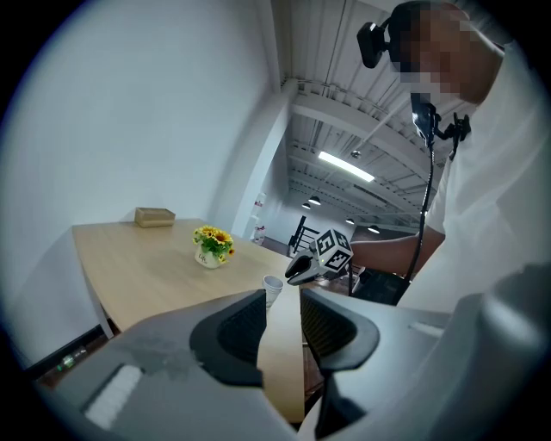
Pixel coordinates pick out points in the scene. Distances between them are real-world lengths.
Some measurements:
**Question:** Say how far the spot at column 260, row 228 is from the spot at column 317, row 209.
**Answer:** 2.08 m

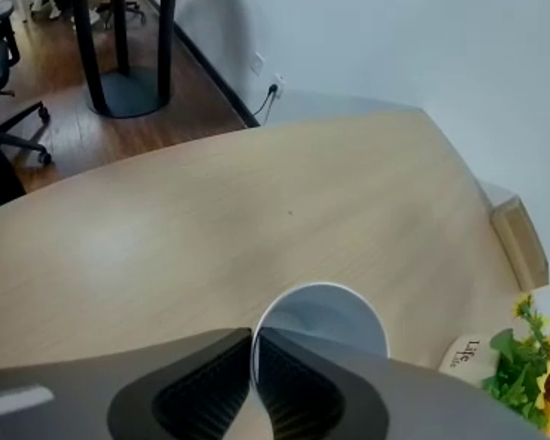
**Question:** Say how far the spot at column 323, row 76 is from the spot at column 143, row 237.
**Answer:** 0.93 m

